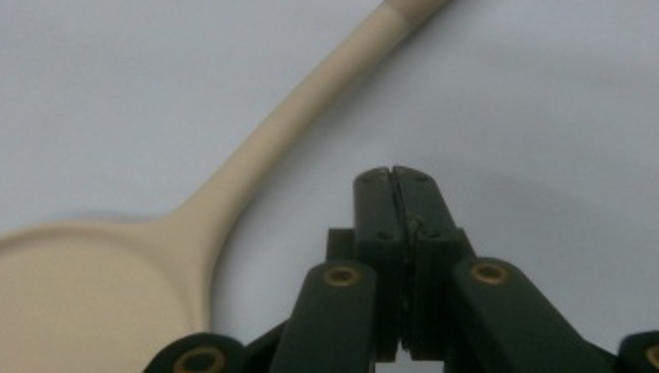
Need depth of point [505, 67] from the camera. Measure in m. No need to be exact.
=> 0.15 metres
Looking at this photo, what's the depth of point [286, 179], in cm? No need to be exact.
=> 16 centimetres
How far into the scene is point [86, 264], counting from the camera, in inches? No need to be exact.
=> 6 inches
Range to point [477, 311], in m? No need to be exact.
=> 0.06 metres
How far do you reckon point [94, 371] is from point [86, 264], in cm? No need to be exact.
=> 4 centimetres
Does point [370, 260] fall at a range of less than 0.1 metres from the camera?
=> yes
